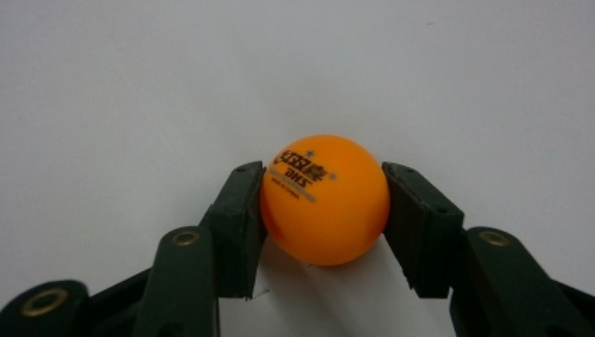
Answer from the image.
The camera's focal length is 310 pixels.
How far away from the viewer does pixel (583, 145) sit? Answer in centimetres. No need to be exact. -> Approximately 14 centimetres
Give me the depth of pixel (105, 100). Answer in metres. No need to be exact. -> Approximately 0.12 metres
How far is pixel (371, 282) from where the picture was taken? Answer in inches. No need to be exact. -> Approximately 4 inches
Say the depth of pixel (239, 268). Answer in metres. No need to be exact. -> Approximately 0.07 metres
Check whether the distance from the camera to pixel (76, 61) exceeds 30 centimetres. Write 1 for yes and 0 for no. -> 0
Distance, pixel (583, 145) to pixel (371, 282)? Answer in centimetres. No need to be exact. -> Approximately 12 centimetres
